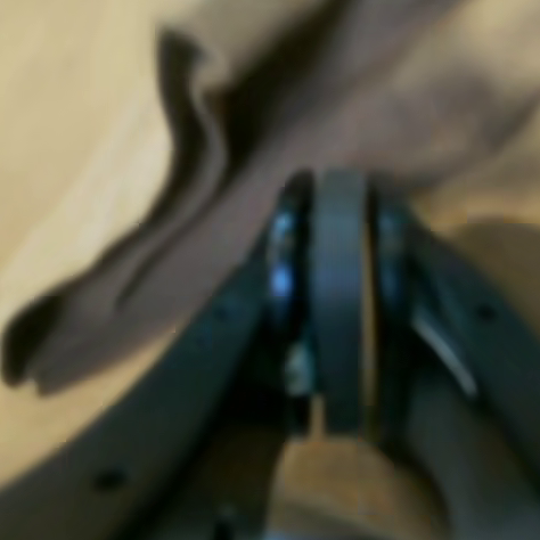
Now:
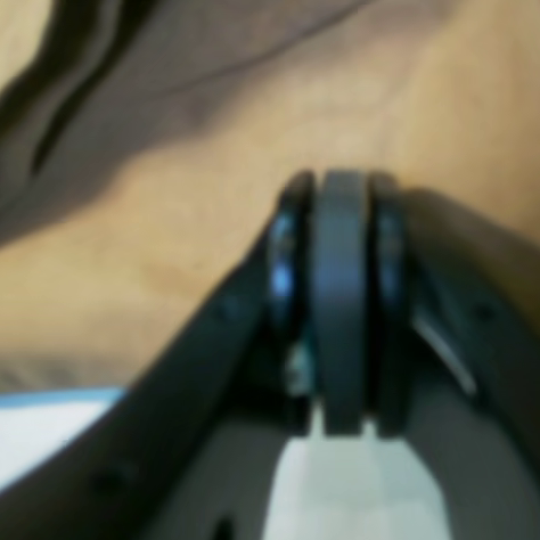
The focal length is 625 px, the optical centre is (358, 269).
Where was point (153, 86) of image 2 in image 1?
hidden
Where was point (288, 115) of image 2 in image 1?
hidden
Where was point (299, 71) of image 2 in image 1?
hidden
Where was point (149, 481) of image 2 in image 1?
on the gripper
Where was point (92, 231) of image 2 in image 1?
hidden
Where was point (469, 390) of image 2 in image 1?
on the gripper
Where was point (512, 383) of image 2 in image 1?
on the gripper
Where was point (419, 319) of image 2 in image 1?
on the gripper
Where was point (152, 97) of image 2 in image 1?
hidden
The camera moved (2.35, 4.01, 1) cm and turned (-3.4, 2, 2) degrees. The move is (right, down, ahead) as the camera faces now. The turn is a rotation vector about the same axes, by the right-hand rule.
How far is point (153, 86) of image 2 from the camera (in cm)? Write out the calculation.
In image 1: hidden, so can't triangulate
Depth: about 16.2 cm
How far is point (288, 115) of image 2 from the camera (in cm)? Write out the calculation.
In image 1: hidden, so can't triangulate
Depth: about 14.9 cm
